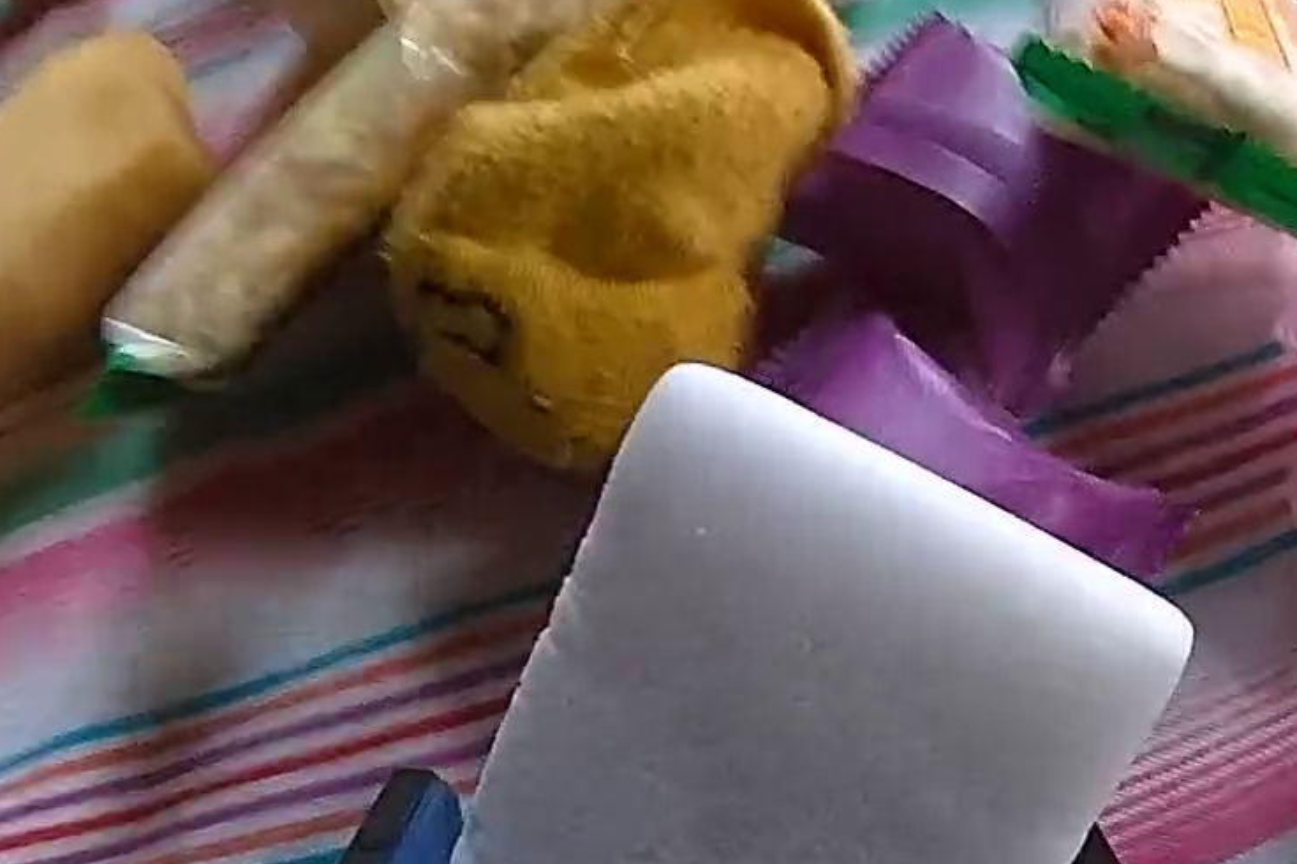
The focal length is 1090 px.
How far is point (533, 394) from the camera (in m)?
0.140
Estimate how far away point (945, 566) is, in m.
0.094
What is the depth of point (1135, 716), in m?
0.090
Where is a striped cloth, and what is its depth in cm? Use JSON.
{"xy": [39, 715], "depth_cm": 16.1}
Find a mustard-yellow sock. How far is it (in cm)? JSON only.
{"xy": [577, 237], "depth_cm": 13.6}
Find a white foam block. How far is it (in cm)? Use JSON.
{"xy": [822, 722], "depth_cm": 9.8}
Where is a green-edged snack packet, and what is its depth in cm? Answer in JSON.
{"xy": [1086, 101], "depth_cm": 12.1}
